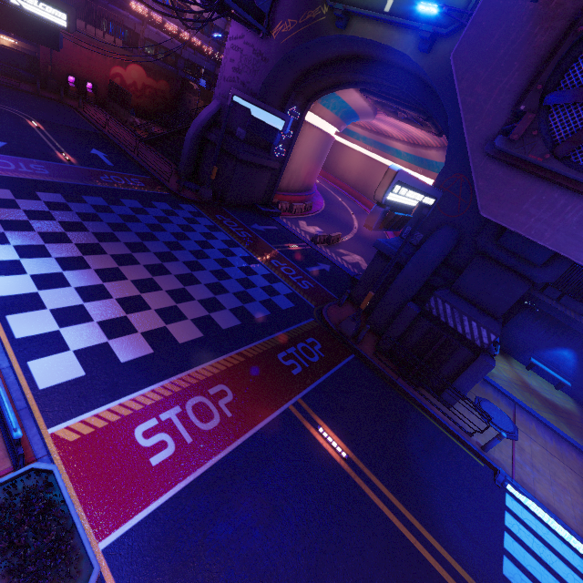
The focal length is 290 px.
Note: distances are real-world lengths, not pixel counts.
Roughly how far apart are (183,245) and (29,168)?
28.9ft

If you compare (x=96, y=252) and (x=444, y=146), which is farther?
(x=444, y=146)

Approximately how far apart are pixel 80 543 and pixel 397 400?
1062 centimetres

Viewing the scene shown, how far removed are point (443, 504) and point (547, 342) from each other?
16.4 metres

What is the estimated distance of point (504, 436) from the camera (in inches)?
421

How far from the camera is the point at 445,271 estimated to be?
1427 centimetres

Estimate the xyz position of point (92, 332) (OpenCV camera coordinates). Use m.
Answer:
(-5.89, 1.23, 8.63)

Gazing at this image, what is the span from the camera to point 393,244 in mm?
15422

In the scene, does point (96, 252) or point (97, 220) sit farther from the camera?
point (97, 220)

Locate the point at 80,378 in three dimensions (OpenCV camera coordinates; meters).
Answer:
(-5.36, 2.21, 7.41)

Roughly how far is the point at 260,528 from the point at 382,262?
1295cm

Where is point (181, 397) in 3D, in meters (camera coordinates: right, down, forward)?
(-3.06, 2.96, 8.12)

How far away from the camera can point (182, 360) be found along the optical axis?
9156 millimetres

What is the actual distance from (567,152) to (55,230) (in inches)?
671

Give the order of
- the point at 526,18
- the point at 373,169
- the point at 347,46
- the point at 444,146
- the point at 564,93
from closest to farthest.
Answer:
the point at 564,93 → the point at 526,18 → the point at 347,46 → the point at 444,146 → the point at 373,169

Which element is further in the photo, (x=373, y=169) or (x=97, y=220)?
(x=373, y=169)

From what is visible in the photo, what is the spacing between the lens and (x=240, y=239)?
18.6 metres

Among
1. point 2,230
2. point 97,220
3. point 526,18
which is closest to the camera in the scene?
point 526,18

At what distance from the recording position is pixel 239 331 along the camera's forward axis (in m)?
11.4

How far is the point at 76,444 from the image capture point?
20.5ft

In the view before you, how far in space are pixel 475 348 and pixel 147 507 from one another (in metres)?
12.4

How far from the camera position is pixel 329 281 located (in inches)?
749

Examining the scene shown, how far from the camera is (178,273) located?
12852 millimetres
